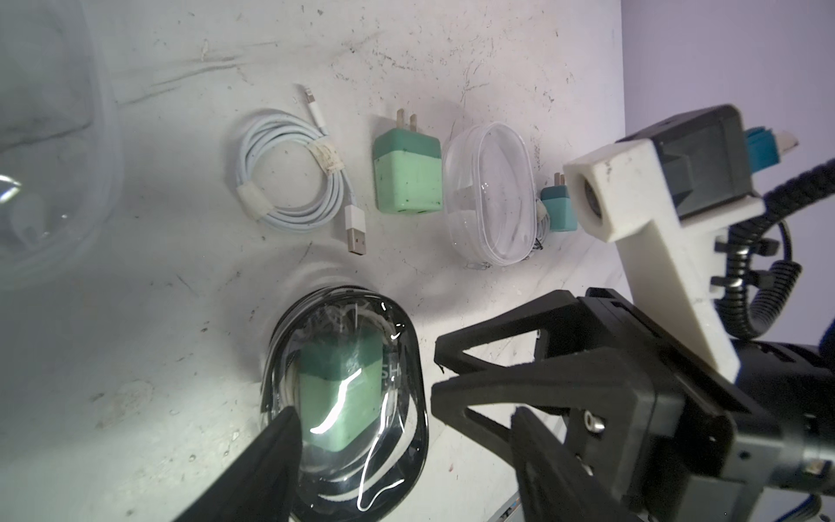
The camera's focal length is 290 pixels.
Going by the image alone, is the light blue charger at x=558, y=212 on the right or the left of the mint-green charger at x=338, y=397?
right
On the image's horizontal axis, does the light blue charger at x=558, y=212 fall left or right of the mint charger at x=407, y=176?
right
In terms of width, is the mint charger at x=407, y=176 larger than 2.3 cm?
Yes
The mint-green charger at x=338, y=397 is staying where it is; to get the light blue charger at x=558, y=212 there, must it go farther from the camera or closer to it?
closer
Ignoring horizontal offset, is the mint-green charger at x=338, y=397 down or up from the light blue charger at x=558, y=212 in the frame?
down
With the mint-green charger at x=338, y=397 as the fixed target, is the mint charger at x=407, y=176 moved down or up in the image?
down
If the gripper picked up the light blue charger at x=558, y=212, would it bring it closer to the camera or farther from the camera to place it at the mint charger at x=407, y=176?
closer
